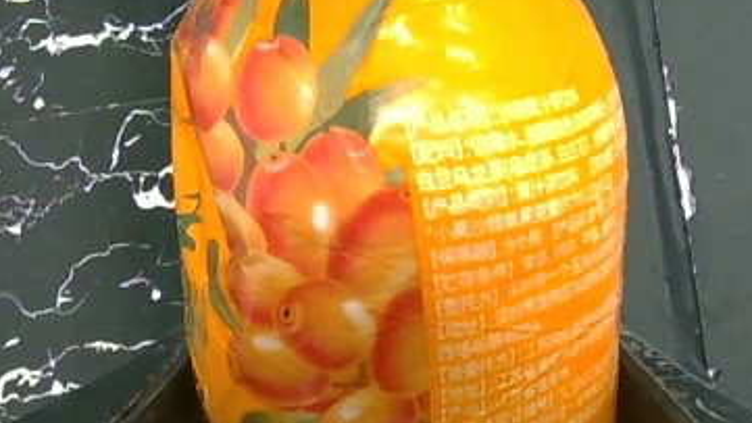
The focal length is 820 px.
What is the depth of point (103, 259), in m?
0.476
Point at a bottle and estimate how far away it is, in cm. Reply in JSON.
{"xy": [398, 140], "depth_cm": 8.2}
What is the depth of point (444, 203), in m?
0.084
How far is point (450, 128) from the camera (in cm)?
8.3
